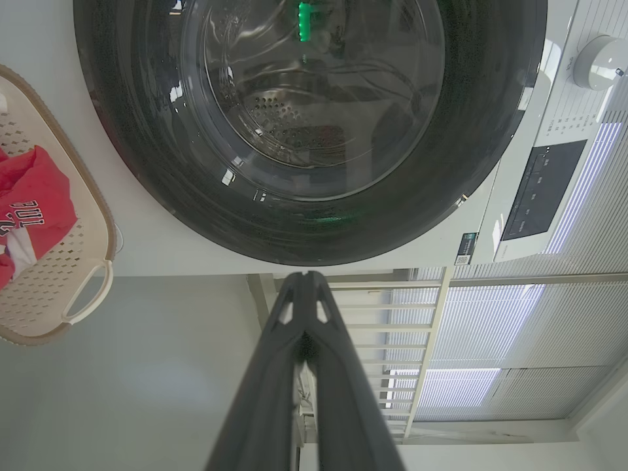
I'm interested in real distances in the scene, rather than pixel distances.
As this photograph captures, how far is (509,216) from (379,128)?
250 millimetres

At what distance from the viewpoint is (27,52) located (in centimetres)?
36.8

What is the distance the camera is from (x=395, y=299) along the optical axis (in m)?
2.03

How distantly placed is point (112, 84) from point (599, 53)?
549 millimetres

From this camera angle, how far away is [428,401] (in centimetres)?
281.6

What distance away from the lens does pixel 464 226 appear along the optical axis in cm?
50.2

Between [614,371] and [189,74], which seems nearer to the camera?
[189,74]

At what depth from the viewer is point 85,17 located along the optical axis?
32.0 centimetres

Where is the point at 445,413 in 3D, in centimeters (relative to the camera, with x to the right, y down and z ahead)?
(125.4, 170.5, 295.0)

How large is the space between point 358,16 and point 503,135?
0.706ft

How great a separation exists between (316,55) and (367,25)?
0.07 meters

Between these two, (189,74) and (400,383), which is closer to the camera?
(189,74)

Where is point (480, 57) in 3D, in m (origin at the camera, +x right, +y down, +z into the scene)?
(0.176, -0.187, 0.344)

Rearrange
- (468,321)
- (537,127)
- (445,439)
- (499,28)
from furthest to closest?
(445,439) > (468,321) > (537,127) > (499,28)

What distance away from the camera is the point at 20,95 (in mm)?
364

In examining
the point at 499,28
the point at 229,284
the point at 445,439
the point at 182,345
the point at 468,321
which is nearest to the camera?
the point at 499,28

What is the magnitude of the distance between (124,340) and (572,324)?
103.81 inches

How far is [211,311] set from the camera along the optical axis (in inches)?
48.37

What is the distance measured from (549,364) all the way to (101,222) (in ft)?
10.03

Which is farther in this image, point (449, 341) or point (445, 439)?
point (445, 439)

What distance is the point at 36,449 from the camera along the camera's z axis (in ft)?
1.53

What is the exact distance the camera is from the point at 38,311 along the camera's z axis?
0.40 metres

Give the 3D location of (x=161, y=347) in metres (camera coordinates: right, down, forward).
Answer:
(-0.426, 0.316, 0.860)
